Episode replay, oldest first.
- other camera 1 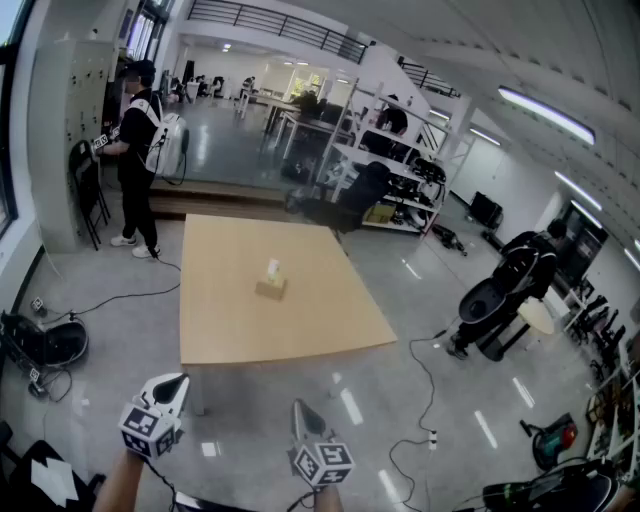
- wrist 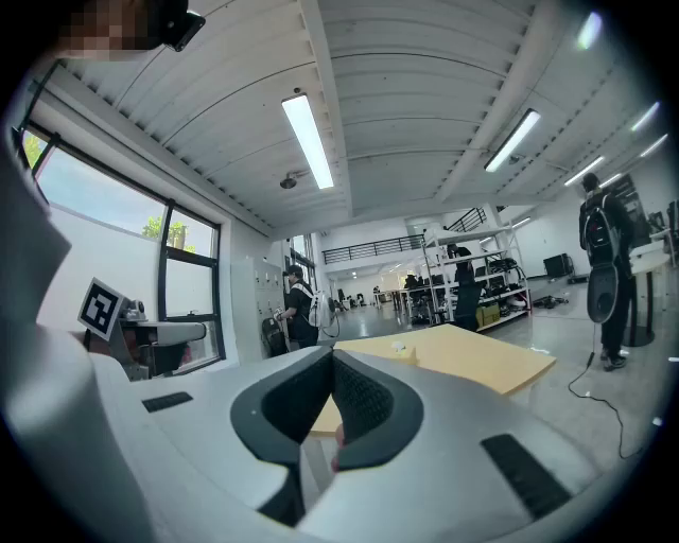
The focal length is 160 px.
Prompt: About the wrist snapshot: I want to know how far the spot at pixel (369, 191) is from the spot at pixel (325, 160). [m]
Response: My estimate is 1.37 m.

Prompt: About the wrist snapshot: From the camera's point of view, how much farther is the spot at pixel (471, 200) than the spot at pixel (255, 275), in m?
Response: Around 0.74 m deeper.

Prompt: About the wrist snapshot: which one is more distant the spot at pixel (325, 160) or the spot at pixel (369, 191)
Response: The spot at pixel (369, 191) is deeper.

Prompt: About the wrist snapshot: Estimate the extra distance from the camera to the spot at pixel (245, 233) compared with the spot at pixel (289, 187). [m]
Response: 0.91 m.

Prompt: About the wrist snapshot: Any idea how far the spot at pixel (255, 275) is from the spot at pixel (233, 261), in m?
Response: Somewhere around 0.51 m.

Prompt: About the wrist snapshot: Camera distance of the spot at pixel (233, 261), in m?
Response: 2.20 m from the camera.

